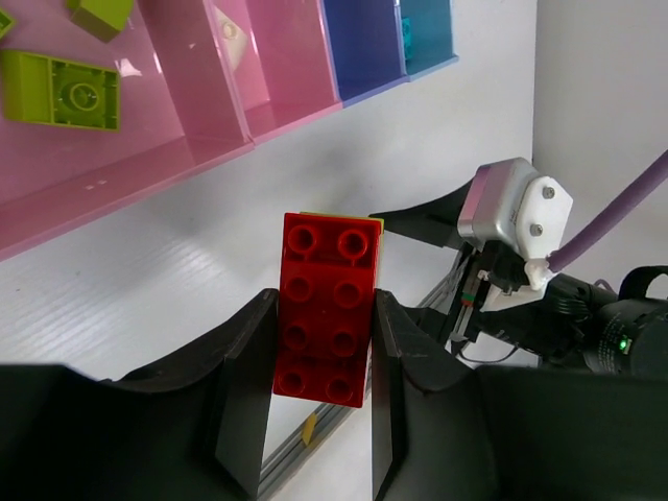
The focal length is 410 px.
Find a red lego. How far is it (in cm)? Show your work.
Position in the image: (321, 350)
Endpoints: (319, 401), (333, 216)
Span in the image = sqrt((333 - 319)^2 + (401 - 216)^2) = 186 px
True span: about 6.2 cm
Depth = focal length * true span / span in the image = 410 * 6.2 / 186 = 13.7 cm
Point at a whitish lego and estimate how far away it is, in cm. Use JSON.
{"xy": [232, 28], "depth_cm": 25.6}
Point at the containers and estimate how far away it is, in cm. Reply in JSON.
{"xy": [209, 120], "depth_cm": 24.1}
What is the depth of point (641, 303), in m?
0.220
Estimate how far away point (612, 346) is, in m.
0.215
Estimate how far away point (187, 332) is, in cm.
30.9
